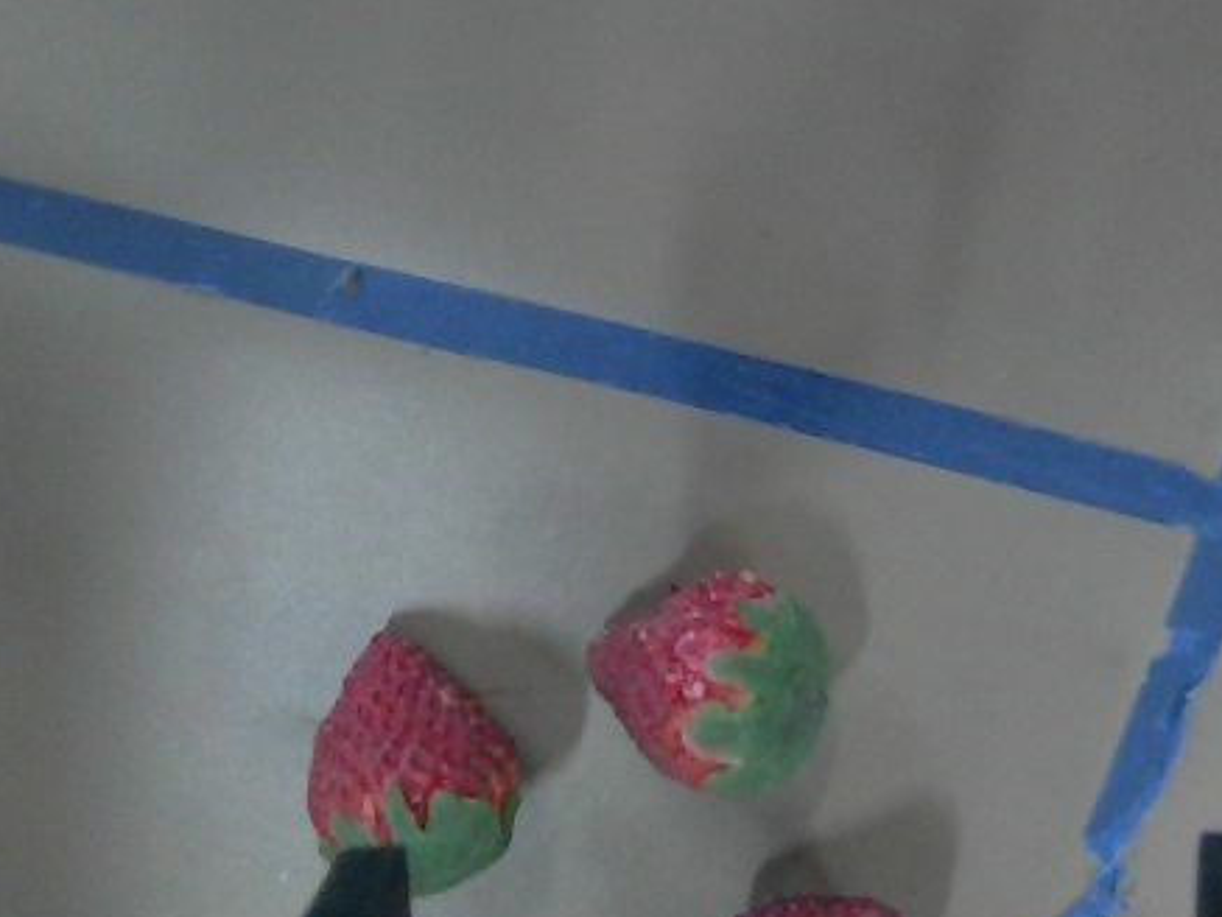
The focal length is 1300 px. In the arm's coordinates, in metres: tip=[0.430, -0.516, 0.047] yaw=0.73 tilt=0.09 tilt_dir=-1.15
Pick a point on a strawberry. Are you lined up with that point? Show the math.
Strawberry: pixel (418, 770)
Going straight down, the gripper lands at: (790, 789)
Offset right in the picture ≈ -0.053 m
Offset up in the picture ≈ 0.003 m
Picture right, in the arm's axes = (cos(yaw), sin(yaw)) = (cos(0.73), sin(0.73)) = (0.745, 0.667)
Picture up, in the arm's axes = (-sin(yaw), cos(yaw)) = (-0.667, 0.745)
Move = offset right × picture right + offset up × picture up = -0.053 × (0.745, 0.667) + 0.003 × (-0.667, 0.745) = (-0.041, -0.033) m
Target = tip + move = (0.430, -0.516) + (-0.041, -0.033) = (0.389, -0.549) m
Distance to move = √((-0.041)² + (-0.033)²) = 0.053 m
Lined up (within 0.02 m)? 0.053 ≥ 0.02, so no
